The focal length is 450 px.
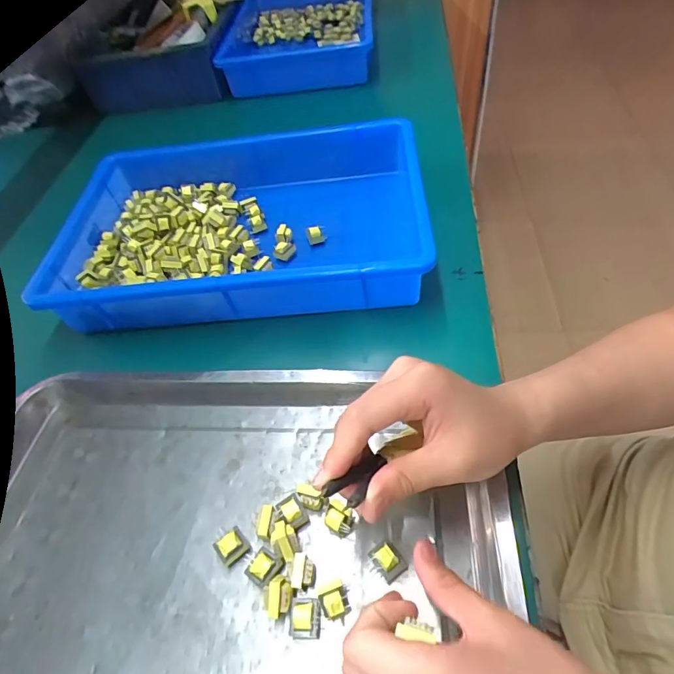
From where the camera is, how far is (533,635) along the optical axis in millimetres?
207

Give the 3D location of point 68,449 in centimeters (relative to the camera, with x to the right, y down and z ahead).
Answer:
(-21.5, 9.0, 35.9)

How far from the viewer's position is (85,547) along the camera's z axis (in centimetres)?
30.6

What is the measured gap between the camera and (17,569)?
301 millimetres

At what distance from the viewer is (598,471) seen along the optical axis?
421 mm

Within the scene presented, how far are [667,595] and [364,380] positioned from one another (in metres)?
0.264

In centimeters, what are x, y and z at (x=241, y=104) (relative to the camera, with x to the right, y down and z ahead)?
(-15.8, -38.3, 73.7)

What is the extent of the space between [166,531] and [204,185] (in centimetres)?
39.8

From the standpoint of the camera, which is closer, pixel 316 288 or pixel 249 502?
pixel 249 502

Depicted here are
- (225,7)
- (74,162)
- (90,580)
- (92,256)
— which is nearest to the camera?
(90,580)

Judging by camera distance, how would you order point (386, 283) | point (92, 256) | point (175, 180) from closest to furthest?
point (386, 283) < point (92, 256) < point (175, 180)

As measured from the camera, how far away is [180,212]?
0.500 meters

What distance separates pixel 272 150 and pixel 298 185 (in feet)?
0.162

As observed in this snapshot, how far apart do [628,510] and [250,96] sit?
744 millimetres

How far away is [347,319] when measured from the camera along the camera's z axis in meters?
0.420

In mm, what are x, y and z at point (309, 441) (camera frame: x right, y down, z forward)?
(-21, 81, 346)

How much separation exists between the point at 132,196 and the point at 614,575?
63.7 centimetres

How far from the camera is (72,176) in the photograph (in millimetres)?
837

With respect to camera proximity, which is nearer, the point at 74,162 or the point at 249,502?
the point at 249,502

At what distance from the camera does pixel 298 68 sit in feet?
2.155

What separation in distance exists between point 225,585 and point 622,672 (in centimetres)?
30.5

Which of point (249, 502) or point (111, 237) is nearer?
point (249, 502)

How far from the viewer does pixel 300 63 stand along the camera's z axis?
65.0cm
